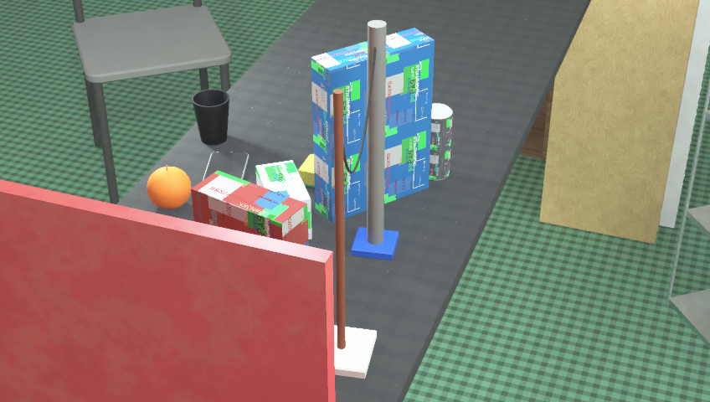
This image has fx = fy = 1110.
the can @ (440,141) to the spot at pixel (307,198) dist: 1 ft.
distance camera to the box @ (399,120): 6 ft.
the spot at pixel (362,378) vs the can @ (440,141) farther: The can @ (440,141).
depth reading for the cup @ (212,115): 7 ft.
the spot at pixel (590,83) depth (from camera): 10 ft.
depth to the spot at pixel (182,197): 6 ft.
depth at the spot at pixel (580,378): 9 ft.
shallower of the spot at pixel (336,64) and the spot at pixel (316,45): The spot at pixel (336,64).
